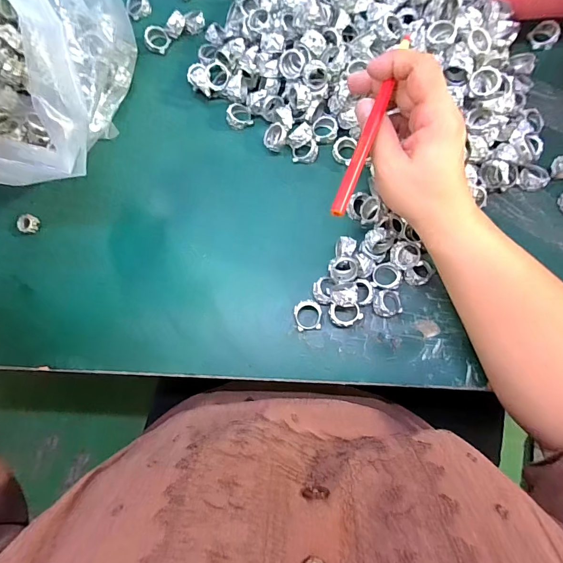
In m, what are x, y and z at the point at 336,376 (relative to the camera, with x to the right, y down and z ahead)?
(0.047, 0.080, 0.309)

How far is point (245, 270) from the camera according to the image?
33.0 cm

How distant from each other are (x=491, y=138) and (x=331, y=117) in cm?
14.2

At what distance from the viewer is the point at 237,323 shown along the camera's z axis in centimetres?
32.0

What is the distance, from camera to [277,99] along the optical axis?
1.157ft

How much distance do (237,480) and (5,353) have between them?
0.265 meters

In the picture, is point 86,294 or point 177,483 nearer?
point 177,483

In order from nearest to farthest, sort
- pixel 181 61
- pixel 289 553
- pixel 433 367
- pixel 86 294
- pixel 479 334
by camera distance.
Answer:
pixel 289 553, pixel 479 334, pixel 433 367, pixel 86 294, pixel 181 61

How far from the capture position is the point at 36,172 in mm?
279

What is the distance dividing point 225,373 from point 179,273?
0.099 meters

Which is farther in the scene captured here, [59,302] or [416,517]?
[59,302]

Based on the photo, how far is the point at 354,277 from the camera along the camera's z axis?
31.5 cm

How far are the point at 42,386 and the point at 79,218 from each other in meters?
0.888

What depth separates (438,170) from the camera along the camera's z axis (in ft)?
0.779

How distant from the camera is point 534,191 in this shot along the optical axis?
0.332m

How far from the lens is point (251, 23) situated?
353mm

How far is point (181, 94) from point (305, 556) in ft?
1.307

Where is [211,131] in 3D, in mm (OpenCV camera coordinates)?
(-69, -149, 368)

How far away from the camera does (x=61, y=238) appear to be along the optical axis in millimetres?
354

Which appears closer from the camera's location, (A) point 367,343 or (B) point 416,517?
(B) point 416,517

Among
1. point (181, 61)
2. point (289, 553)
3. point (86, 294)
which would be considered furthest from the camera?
point (181, 61)

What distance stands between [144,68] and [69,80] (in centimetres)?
14.2

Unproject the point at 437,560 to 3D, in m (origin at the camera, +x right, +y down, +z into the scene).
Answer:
(0.067, 0.120, 0.155)
